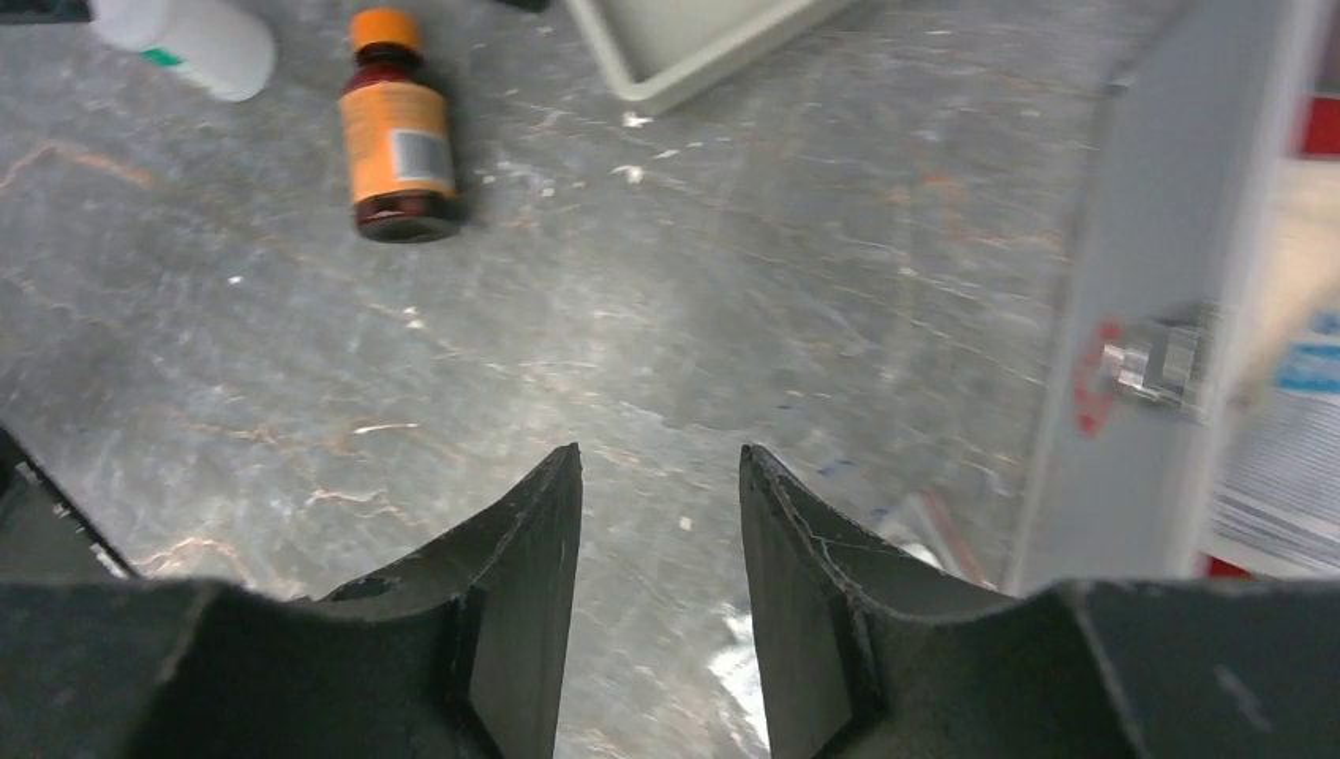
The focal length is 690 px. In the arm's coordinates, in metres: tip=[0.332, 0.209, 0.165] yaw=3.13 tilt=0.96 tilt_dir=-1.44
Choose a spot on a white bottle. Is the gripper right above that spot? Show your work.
White bottle: at (203, 38)
Spot straight below the gripper: (732, 439)
Gap right in the picture ≈ -0.242 m
Gap up in the picture ≈ 0.185 m
Picture right, in the arm's axes = (cos(yaw), sin(yaw)) = (cos(3.13), sin(3.13)) = (-1.000, 0.012)
Picture up, in the arm's axes = (-sin(yaw), cos(yaw)) = (-0.012, -1.000)
Move = gap right × picture right + gap up × picture up = -0.242 × (-1.000, 0.012) + 0.185 × (-0.012, -1.000) = (0.240, -0.188) m
Target = tip + move = (0.332, 0.209) + (0.240, -0.188) = (0.572, 0.021) m
Distance to move = √(0.240² + (-0.188)²) = 0.305 m
Lined up (within 0.02 m)? 0.305 ≥ 0.02, so no
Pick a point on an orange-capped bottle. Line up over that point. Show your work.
Orange-capped bottle: at (392, 109)
Spot straight below the gripper: (732, 439)
Gap right in the picture ≈ -0.142 m
Gap up in the picture ≈ 0.140 m
Picture right, in the arm's axes = (cos(yaw), sin(yaw)) = (cos(3.13), sin(3.13)) = (-1.000, 0.012)
Picture up, in the arm's axes = (-sin(yaw), cos(yaw)) = (-0.012, -1.000)
Move = gap right × picture right + gap up × picture up = -0.142 × (-1.000, 0.012) + 0.140 × (-0.012, -1.000) = (0.140, -0.142) m
Target = tip + move = (0.332, 0.209) + (0.140, -0.142) = (0.472, 0.067) m
Distance to move = √(0.140² + (-0.142)²) = 0.199 m
Lined up to begin with (within 0.02 m)? 0.199 ≥ 0.02, so no
